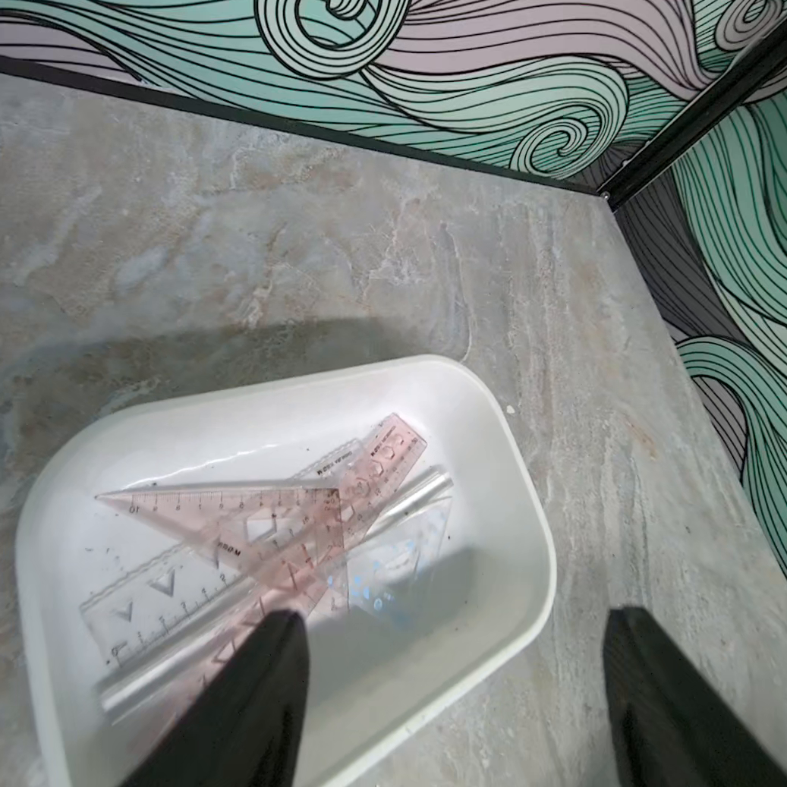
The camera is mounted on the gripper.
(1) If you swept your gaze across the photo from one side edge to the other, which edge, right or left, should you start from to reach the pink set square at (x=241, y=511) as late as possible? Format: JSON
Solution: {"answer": "right"}
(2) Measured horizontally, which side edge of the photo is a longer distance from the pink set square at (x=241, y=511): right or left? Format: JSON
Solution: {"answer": "right"}
